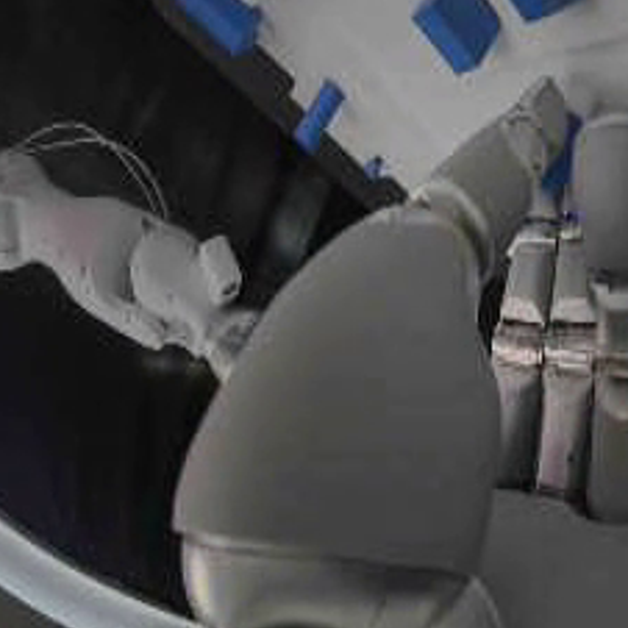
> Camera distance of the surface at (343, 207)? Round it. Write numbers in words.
one hundred twenty-two centimetres
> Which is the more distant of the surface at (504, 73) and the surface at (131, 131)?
the surface at (131, 131)
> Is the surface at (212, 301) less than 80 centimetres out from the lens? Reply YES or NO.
YES
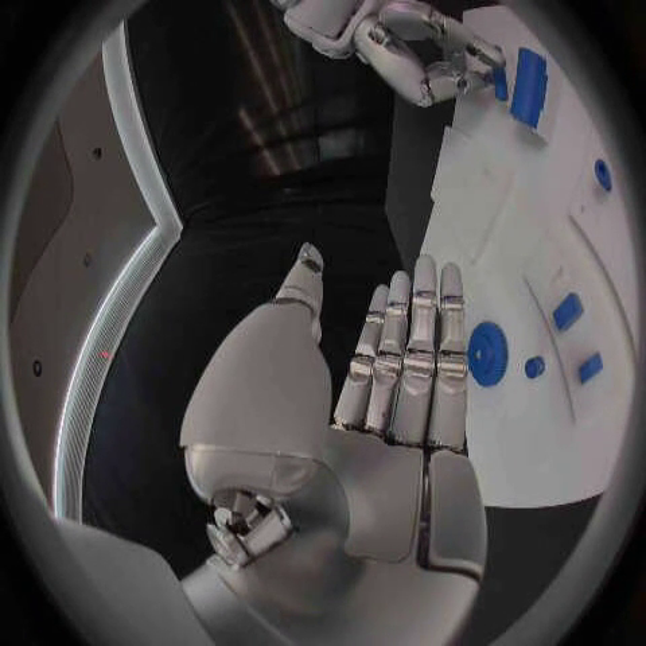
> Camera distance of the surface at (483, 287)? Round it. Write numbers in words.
seventeen centimetres
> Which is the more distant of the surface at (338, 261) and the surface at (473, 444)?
the surface at (338, 261)
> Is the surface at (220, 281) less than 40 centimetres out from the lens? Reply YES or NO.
NO
